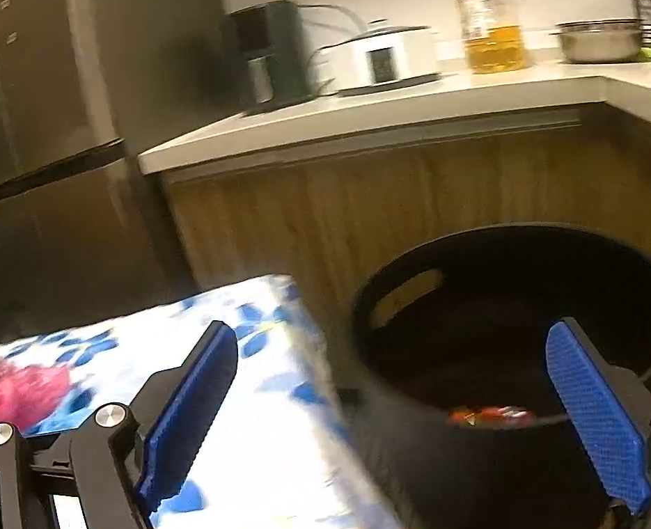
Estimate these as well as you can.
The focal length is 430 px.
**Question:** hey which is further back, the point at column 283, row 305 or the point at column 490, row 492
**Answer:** The point at column 283, row 305, I'd say.

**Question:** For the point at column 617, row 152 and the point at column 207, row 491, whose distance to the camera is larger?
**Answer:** The point at column 617, row 152 lies farther out.

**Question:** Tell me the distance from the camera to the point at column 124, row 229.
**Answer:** Depth: 88.6 centimetres.

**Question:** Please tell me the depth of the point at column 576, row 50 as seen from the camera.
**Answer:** Approximately 85.1 centimetres.

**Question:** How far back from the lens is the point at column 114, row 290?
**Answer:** Estimated at 99.1 centimetres.

